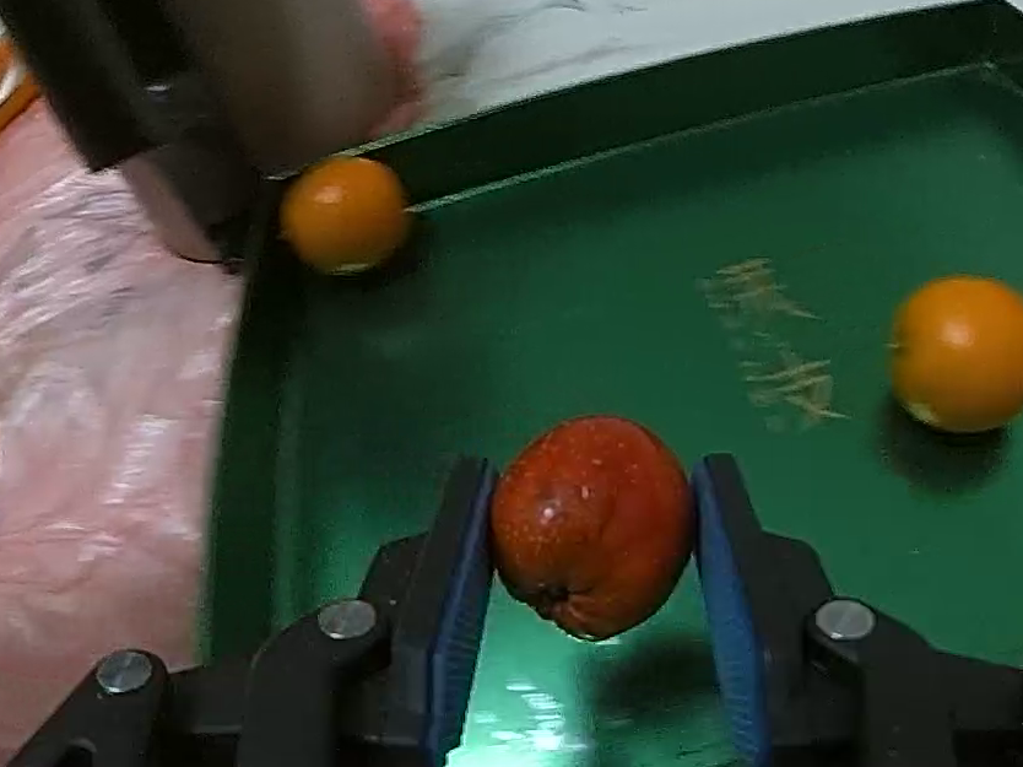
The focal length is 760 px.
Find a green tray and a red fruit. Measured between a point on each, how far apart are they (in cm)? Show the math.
Green tray: at (692, 246), depth ≈ 23.4 cm
Red fruit: at (590, 511), depth ≈ 10.1 cm
Difference in the image plane ≈ 5.3 cm
Depth difference = 23.4 − 10.1 = 13.3 cm
Distance = √(difference in the image plane² + depth difference²) = √(5.3² + 13.3²) = 14.3 cm
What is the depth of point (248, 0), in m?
0.244
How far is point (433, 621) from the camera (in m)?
0.079
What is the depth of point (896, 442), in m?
0.173
